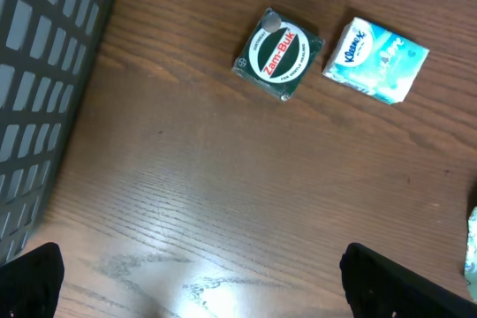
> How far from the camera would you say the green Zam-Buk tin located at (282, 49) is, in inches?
10.4
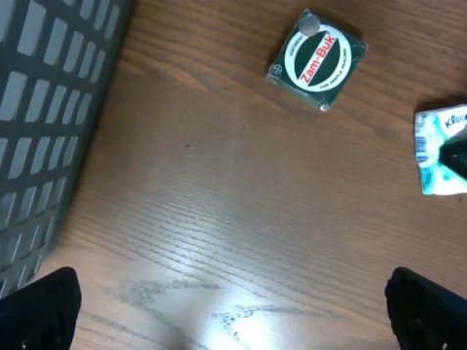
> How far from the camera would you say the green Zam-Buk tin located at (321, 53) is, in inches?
10.4
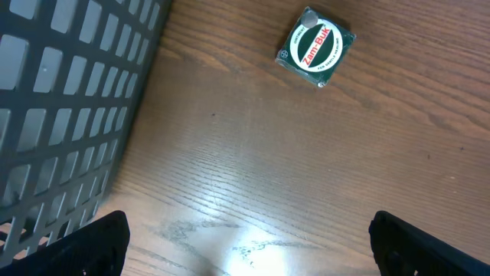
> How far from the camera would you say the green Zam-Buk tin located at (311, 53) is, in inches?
10.5
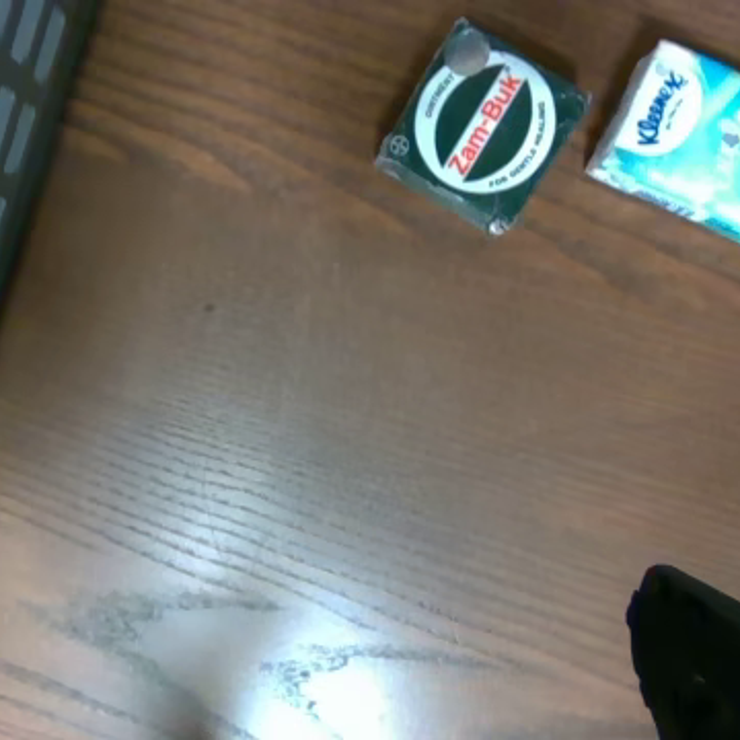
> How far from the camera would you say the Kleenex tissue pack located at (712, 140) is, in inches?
10.1
